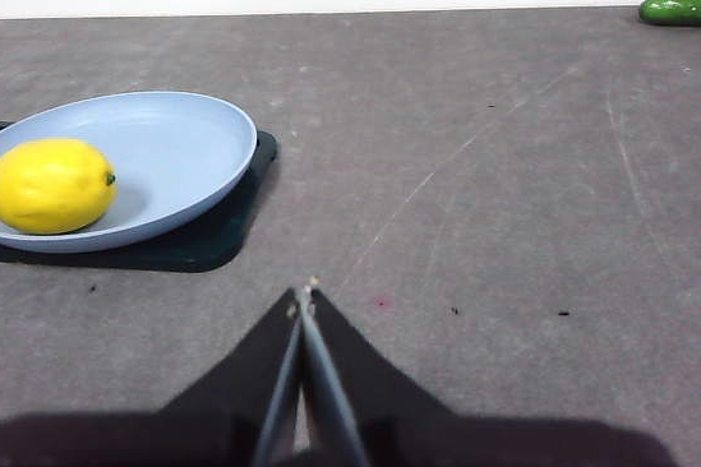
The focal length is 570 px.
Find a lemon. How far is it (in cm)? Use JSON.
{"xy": [51, 184], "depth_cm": 32.1}
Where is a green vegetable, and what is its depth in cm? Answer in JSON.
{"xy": [670, 5], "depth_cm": 62.4}
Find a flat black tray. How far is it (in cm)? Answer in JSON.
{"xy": [203, 239], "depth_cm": 34.6}
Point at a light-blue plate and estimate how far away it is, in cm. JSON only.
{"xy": [178, 143], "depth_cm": 43.2}
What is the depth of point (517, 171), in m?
0.401
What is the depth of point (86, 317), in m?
0.307
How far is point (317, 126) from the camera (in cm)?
47.6
